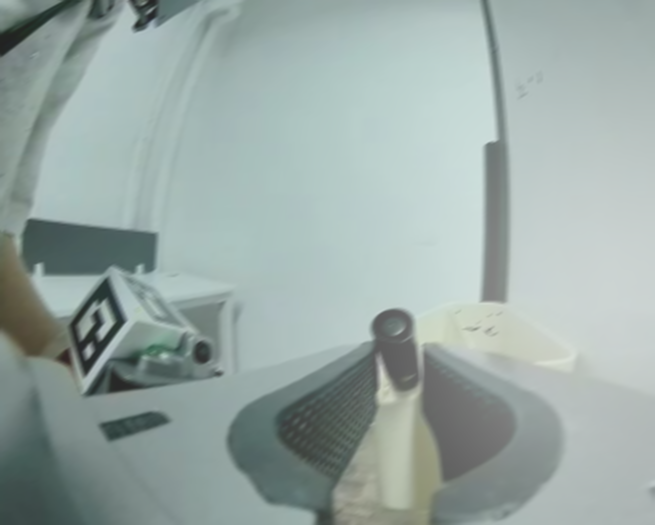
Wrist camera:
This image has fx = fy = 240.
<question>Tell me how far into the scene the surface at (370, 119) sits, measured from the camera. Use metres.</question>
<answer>Around 1.37 metres.</answer>
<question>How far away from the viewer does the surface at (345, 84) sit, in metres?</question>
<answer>Depth: 1.42 metres.</answer>
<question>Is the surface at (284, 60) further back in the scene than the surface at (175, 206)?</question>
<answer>no</answer>
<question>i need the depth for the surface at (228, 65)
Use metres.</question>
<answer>Depth: 1.82 metres.</answer>
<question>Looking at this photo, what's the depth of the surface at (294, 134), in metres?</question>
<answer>About 1.58 metres.</answer>
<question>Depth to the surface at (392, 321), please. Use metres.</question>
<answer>The camera is 0.10 metres from the surface at (392, 321).</answer>
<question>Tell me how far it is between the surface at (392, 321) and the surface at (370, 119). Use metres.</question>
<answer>Roughly 1.60 metres.</answer>
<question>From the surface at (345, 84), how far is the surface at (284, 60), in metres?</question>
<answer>About 0.65 metres apart.</answer>
